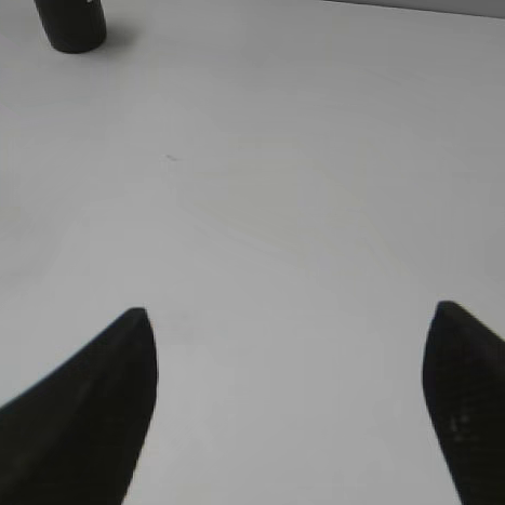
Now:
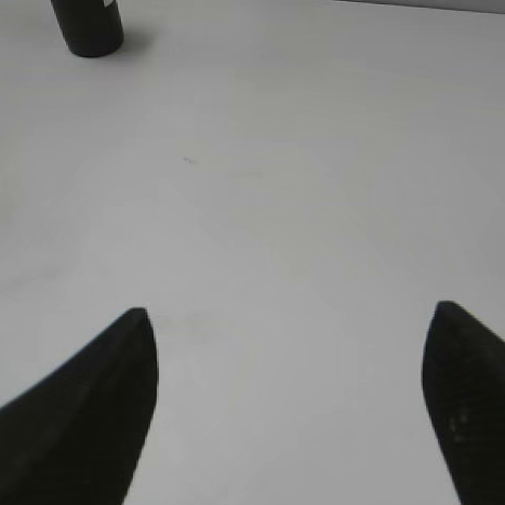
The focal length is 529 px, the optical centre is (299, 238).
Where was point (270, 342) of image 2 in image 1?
[253, 341]
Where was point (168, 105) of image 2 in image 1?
[151, 103]
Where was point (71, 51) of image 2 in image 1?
[53, 47]
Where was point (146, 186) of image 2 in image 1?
[128, 184]
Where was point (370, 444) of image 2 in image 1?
[351, 443]
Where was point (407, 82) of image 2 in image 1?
[390, 83]
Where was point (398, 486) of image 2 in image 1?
[378, 483]
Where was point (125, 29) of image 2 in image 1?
[108, 26]
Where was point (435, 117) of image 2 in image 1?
[418, 118]
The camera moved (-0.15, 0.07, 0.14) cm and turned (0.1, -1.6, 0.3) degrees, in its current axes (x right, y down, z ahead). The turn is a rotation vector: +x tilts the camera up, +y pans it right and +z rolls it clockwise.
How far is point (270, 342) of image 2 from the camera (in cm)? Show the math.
Match in image 1: (253, 341)
Lens distortion: small
Corrected for the turn = (253, 341) rotated by (-0.1, 1.6, -0.3) degrees = (268, 342)
Disparity in x = 268 − 270 = -2 px, too small to triangulate
Depth ≈ 34.9 cm
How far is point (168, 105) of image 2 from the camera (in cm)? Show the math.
Match in image 1: (151, 103)
Lens distortion: small
Corrected for the turn = (151, 103) rotated by (-0.1, 1.6, -0.3) degrees = (166, 106)
Disparity in x = 166 − 168 = -2 px, too small to triangulate
Depth ≈ 49.1 cm
